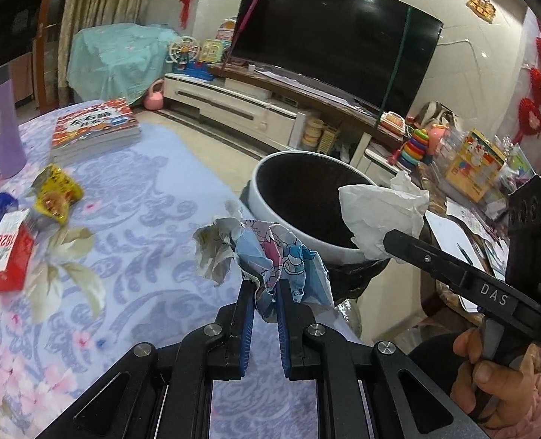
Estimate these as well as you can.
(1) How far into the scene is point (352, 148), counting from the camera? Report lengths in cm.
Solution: Approximately 128 cm.
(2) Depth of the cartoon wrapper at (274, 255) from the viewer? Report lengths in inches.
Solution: Approximately 5 in.
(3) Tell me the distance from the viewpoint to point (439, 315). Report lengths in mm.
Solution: Approximately 311 mm.
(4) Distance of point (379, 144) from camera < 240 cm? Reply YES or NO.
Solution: YES.
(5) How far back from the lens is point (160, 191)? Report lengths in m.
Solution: Approximately 0.24 m.
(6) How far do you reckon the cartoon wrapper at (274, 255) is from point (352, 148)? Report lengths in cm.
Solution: Approximately 134 cm.
